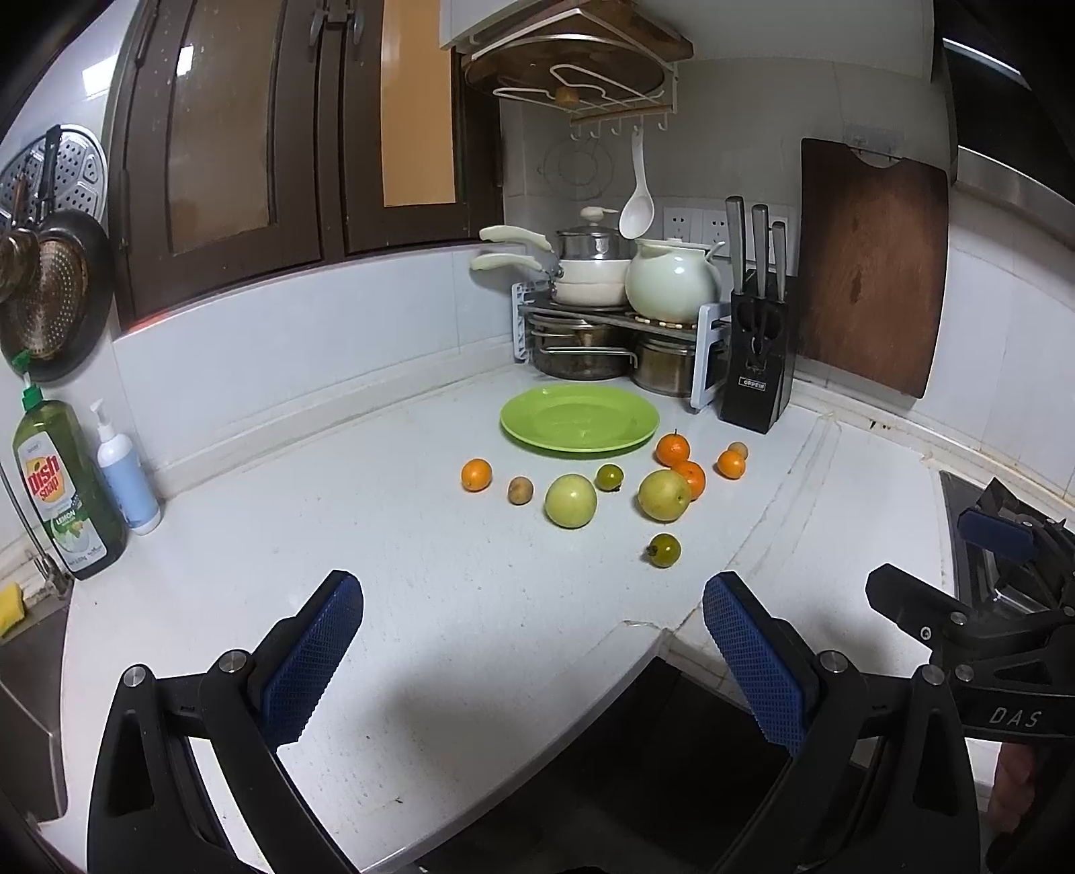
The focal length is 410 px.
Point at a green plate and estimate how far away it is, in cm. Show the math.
Pixel: (580, 417)
Edge pixels: (498, 420), (659, 420)
Apparent size = 659 − 498 = 161 px
Actual size ≈ 22.2 cm
Distance = focal length × actual size ÷ apparent size = 410 × 22.2 ÷ 161 = 56.5 cm
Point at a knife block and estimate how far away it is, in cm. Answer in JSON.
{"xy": [756, 377], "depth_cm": 53.3}
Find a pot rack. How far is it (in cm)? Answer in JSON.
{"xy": [703, 345], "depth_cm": 54.7}
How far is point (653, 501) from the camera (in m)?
0.376
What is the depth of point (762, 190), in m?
0.535
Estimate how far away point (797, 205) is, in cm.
50.0
